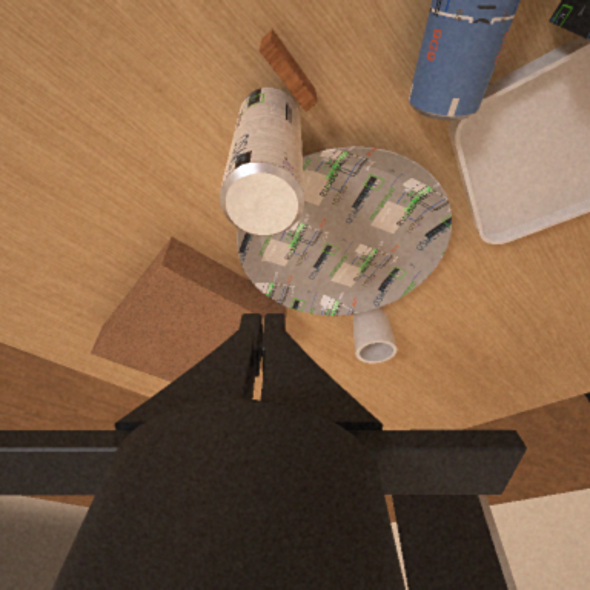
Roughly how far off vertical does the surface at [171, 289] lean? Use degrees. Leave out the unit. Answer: 90
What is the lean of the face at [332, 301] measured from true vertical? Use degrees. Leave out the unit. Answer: 60
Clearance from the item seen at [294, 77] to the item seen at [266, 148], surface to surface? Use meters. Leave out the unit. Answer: 0.008
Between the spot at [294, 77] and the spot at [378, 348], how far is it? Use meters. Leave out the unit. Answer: 0.357
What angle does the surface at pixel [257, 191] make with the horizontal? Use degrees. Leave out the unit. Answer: 0
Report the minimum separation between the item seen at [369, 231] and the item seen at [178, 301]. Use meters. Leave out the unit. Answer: 0.006
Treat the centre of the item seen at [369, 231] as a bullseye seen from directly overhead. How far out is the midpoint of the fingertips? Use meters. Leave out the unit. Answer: 0.161
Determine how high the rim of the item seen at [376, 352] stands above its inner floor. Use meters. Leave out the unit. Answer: 0.057
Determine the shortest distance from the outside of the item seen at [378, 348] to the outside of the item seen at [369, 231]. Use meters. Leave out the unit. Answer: 0.012
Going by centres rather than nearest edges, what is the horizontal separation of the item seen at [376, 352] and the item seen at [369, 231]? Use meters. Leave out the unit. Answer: 0.154
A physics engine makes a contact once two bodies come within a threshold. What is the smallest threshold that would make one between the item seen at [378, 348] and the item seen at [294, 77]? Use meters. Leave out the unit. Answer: 0.283
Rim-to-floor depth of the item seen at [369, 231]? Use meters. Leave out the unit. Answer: 0.015
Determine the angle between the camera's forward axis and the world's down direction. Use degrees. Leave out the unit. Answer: 47
